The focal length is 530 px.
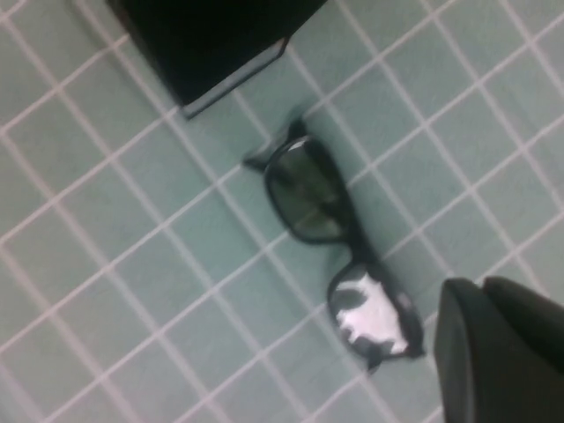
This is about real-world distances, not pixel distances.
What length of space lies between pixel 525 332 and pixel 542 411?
1.02 inches

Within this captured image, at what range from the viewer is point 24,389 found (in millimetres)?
312

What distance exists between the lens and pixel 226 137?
12.55 inches

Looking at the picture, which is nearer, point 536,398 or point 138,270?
point 536,398

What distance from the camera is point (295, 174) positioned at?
12.60 inches

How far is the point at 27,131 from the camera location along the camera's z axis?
0.31m

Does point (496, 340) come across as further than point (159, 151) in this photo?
No

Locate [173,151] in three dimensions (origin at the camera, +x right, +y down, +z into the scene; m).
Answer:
(-0.063, -0.043, 0.316)

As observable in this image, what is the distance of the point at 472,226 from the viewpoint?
1.098 feet

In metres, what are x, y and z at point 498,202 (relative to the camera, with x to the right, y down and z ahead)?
(0.136, -0.013, 0.336)

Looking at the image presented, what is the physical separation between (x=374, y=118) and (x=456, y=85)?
0.179 ft

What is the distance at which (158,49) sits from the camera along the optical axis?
0.919 ft

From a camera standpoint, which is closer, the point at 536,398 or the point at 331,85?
the point at 536,398

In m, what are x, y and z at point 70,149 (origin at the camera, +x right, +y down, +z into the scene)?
(-0.121, -0.043, 0.312)

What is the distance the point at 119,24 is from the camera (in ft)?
1.02

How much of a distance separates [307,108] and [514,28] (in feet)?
0.46

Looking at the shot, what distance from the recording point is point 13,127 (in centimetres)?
30.9

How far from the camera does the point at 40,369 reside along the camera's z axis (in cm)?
31.2

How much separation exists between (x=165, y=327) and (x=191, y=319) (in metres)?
0.02

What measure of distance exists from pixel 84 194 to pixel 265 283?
0.12 meters

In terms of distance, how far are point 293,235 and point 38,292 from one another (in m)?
0.15
